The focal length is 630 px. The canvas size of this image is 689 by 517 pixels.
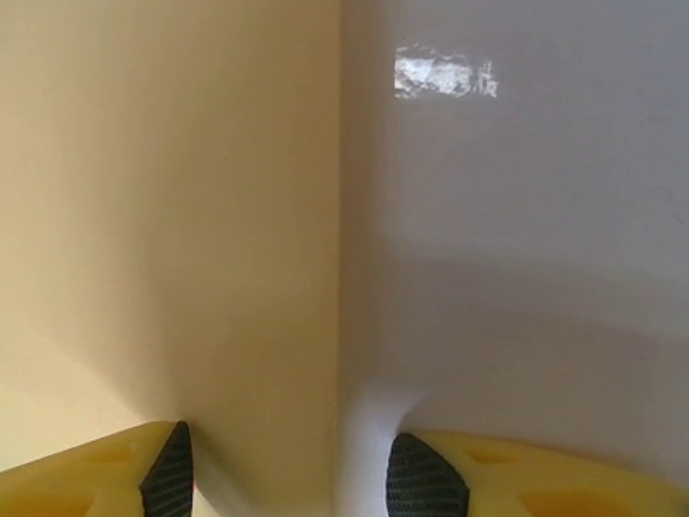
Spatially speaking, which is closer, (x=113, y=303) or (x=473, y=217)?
(x=473, y=217)

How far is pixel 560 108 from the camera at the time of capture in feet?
0.208

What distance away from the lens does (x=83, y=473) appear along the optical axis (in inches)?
2.84

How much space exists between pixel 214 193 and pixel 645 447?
0.058m

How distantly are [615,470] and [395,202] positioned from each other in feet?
0.129

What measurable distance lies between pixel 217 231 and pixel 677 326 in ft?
0.173

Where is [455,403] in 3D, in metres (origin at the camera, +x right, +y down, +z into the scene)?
(0.014, 0.018, 0.080)

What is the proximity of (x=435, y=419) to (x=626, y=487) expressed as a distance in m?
0.022

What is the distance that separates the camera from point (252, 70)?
7.0 centimetres

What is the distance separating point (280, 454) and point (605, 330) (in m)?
0.046

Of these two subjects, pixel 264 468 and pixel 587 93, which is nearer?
pixel 587 93

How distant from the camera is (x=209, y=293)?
8.4cm

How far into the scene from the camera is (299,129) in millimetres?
71

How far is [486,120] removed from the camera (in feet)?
0.217

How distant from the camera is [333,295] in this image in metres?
0.079

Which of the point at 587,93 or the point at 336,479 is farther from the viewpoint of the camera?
the point at 336,479

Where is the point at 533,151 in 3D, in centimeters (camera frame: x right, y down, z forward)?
(1.9, -1.1, 6.6)

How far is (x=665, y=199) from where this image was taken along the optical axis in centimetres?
6.4

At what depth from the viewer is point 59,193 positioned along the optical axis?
8.7 cm

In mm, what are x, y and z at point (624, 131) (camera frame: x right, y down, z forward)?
(27, -12, 62)
